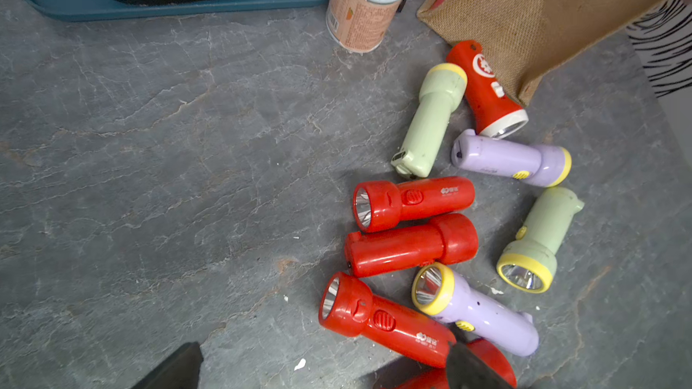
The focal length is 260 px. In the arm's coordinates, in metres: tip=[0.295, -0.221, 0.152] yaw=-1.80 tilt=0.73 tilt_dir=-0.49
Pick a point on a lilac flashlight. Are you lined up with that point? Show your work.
Lilac flashlight: pixel (538, 164)
Spot straight below the gripper: (288, 305)
Gap right in the image ~ 0.266 m
Gap up in the image ~ 0.135 m
Image right, in the arm's axes = (cos(yaw), sin(yaw)) = (cos(-1.80), sin(-1.80)) = (-0.227, -0.974)
Image up, in the arm's axes = (-sin(yaw), cos(yaw)) = (0.974, -0.227)
Move = gap right * image right + gap up * image up = 0.266 * (-0.227, -0.974) + 0.135 * (0.974, -0.227) = (0.071, -0.290) m
New position = tip + move = (0.295, -0.221) + (0.071, -0.290) = (0.366, -0.511) m
Length of the move = sqrt(0.071**2 + (-0.290)**2) = 0.299 m
Lined up (within 0.02 m)? 0.299 >= 0.02, so no
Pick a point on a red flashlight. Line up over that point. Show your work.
Red flashlight: pixel (385, 202)
Spot straight below the gripper: (288, 305)
Gap right in the image ~ 0.079 m
Gap up in the image ~ 0.083 m
Image right, in the arm's axes = (cos(yaw), sin(yaw)) = (cos(-1.80), sin(-1.80)) = (-0.227, -0.974)
Image up, in the arm's axes = (-sin(yaw), cos(yaw)) = (0.974, -0.227)
Move = gap right * image right + gap up * image up = 0.079 * (-0.227, -0.974) + 0.083 * (0.974, -0.227) = (0.063, -0.096) m
New position = tip + move = (0.295, -0.221) + (0.063, -0.096) = (0.358, -0.317) m
Length of the move = sqrt(0.063**2 + (-0.096)**2) = 0.115 m
Lined up before moving (within 0.02 m)? 0.115 >= 0.02, so no
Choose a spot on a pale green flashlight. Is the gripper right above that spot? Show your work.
Pale green flashlight: pixel (528, 262)
Spot straight below the gripper: (288, 305)
Gap right in the image ~ 0.229 m
Gap up in the image ~ 0.035 m
Image right, in the arm's axes = (cos(yaw), sin(yaw)) = (cos(-1.80), sin(-1.80)) = (-0.227, -0.974)
Image up, in the arm's axes = (-sin(yaw), cos(yaw)) = (0.974, -0.227)
Move = gap right * image right + gap up * image up = 0.229 * (-0.227, -0.974) + 0.035 * (0.974, -0.227) = (-0.018, -0.231) m
New position = tip + move = (0.295, -0.221) + (-0.018, -0.231) = (0.277, -0.452) m
Length of the move = sqrt((-0.018)**2 + (-0.231)**2) = 0.232 m
Lined up (within 0.02 m)? 0.232 >= 0.02, so no
